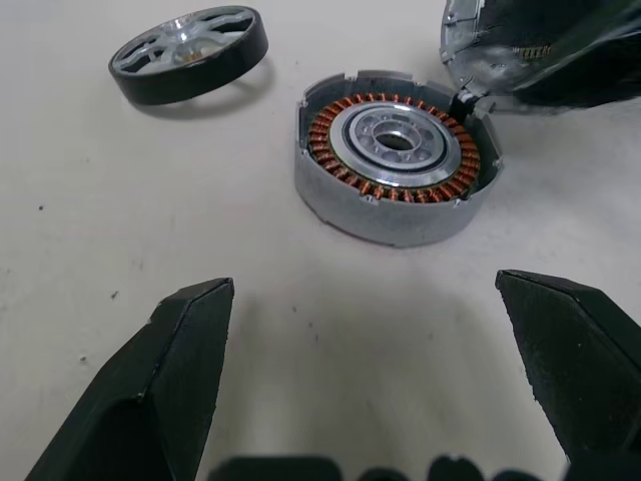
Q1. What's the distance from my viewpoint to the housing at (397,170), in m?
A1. 0.149

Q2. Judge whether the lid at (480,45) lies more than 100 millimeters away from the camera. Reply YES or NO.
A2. YES

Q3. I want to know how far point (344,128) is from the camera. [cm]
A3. 16.0

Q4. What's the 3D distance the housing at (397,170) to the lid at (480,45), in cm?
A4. 6.1

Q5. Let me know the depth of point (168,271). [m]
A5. 0.143

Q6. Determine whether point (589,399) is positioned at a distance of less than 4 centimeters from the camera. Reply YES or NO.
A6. NO

